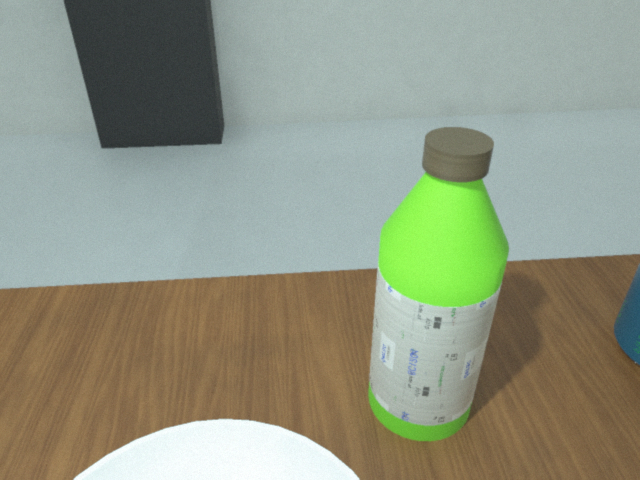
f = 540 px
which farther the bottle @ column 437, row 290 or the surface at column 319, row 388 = surface at column 319, row 388
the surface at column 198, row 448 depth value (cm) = 27
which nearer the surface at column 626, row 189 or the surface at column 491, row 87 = surface at column 626, row 189
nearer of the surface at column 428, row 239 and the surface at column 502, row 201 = surface at column 428, row 239
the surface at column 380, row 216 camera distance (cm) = 212
